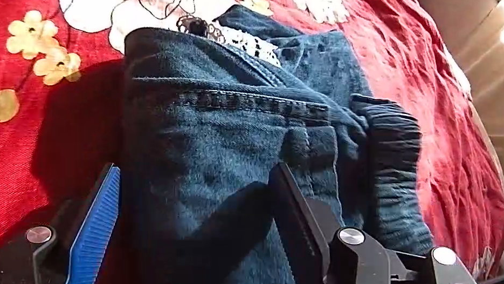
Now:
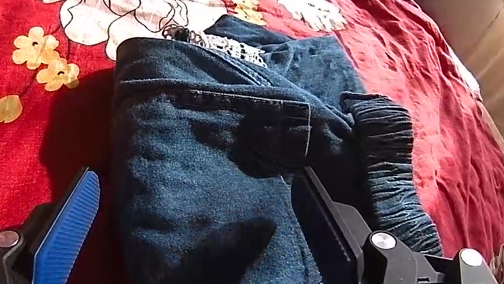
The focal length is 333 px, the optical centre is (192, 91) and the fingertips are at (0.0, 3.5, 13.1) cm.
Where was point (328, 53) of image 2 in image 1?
[336, 50]
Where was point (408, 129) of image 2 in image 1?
[417, 138]
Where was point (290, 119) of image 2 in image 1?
[312, 121]
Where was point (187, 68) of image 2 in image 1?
[205, 67]
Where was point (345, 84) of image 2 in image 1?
[351, 84]
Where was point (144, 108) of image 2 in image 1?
[161, 109]
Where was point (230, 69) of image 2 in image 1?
[248, 70]
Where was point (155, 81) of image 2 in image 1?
[173, 80]
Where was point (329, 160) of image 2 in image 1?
[344, 164]
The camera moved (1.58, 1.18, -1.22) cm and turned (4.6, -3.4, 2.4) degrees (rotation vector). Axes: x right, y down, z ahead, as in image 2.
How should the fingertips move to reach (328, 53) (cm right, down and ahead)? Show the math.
Match in image 1: (336, 50)
Lens distortion: large, but it has little effect on this depth
Without the rotation = (336, 50) rotated by (-4.6, 3.4, -2.4) degrees = (358, 70)
Shift in x = 358 − 328 = 30 px
Pixels from centre = 358 − 192 = 166 px
Depth = (focal length × move right − pixels from centre × move ahead) ÷ shift = (333 × 1.58 − 166 × (-1.22)) ÷ 30 = (526.14 − (-202.52)) ÷ 30 = 728.66 ÷ 30 = 24.3 cm
Right of the camera ≈ 10.5 cm
Down from the camera ≈ -2.9 cm
Offset = (right, down, depth) − fingertips = (10.5, -2.9, 24.3) − (0.0, 3.5, 13.1) = (10.5, -6.4, 11.2) cm
Between the fingers? no
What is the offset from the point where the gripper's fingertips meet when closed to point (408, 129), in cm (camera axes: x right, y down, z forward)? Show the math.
Match in image 1: (417, 138)
Lens distortion: too large to triangulate
Estimated depth ≈ 14.2 cm
Right of the camera ≈ 10.9 cm
Down from the camera ≈ 1.9 cm
Offset = (right, down, depth) − fingertips = (10.9, 1.9, 14.2) − (0.0, 3.5, 13.1) = (10.9, -1.6, 1.1) cm
Between the fingers? no
